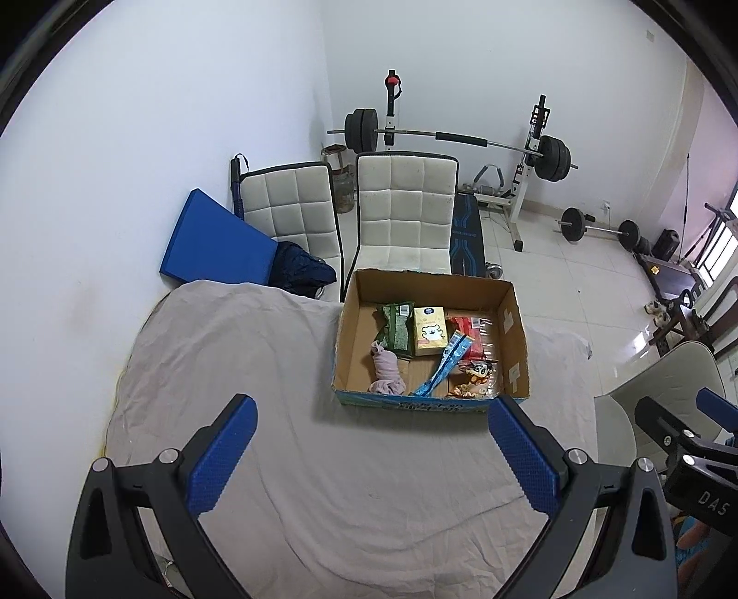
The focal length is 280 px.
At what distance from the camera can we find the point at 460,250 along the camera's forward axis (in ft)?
5.39

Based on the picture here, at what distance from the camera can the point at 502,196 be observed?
6.727ft

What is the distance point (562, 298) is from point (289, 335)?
1.78m

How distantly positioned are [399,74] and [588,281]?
6.768ft

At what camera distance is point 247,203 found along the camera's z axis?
45.37 inches

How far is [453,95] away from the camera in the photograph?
1.53m

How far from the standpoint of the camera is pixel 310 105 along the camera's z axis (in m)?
1.53

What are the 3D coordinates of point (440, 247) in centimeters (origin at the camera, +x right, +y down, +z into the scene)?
(31.7, -32.5, 127.2)

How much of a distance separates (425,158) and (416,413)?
3.190 feet

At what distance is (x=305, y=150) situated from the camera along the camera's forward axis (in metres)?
1.67

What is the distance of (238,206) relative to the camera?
113.0 centimetres

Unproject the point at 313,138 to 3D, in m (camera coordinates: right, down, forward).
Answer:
(-0.417, -1.287, 1.733)

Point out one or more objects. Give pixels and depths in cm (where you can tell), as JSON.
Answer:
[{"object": "blue strip packet", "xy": [444, 364], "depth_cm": 50.4}, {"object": "yellow tissue pack", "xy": [430, 331], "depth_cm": 54.1}, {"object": "green packet", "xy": [397, 326], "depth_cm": 56.5}, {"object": "cartoon snack bag", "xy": [475, 378], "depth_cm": 51.6}, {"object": "cloth-covered table", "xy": [231, 369]}, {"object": "red packet", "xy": [475, 334], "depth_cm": 55.3}]

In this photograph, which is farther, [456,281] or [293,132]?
[293,132]

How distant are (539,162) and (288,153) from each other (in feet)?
5.38

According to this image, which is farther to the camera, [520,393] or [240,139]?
[240,139]

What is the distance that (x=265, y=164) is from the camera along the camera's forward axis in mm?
1285
